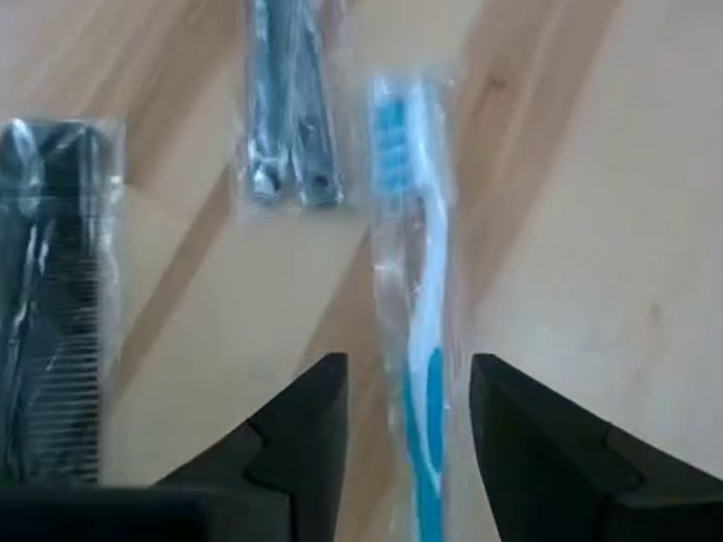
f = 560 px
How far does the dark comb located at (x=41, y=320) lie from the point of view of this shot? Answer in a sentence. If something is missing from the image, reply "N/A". By my estimate, the dark comb located at (x=41, y=320) is 0.145 m from the camera.
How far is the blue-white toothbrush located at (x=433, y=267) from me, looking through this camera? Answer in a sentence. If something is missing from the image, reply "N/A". Looking through the camera, the blue-white toothbrush located at (x=433, y=267) is about 0.147 m away.
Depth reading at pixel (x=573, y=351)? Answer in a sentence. Pixel (x=573, y=351) lies at roughly 0.155 m from the camera.
